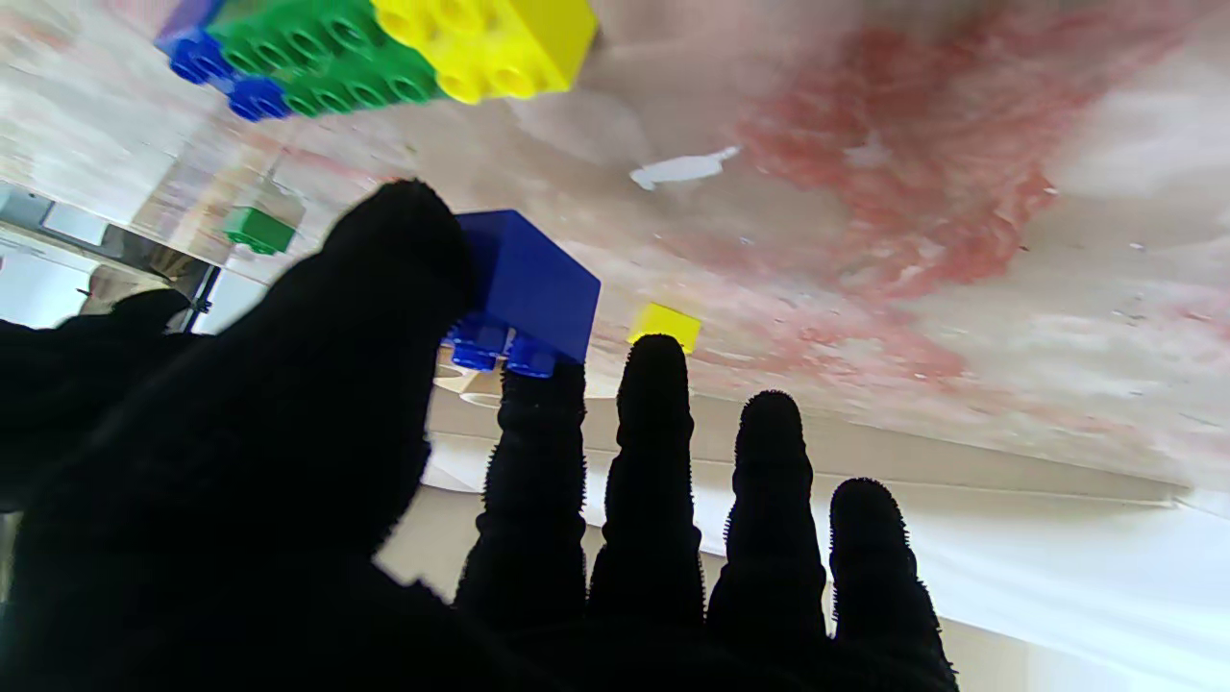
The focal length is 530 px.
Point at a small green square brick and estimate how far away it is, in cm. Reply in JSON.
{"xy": [258, 232], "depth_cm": 34.4}
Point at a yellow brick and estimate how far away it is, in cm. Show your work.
Pixel: (659, 320)
Opposite edges: (637, 321), (696, 338)
Size in pixels = √((696 − 637)² + (338 − 321)²) = 61 px
True size ≈ 3.5 cm
Distance from the camera = focal length × true size / size in pixels = 530 × 3.5 / 61 = 30.4 cm
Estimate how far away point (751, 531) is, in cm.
13.4
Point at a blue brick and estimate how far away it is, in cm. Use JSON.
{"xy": [527, 325], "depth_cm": 11.1}
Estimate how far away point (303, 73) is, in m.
0.13
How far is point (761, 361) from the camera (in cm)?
34.7
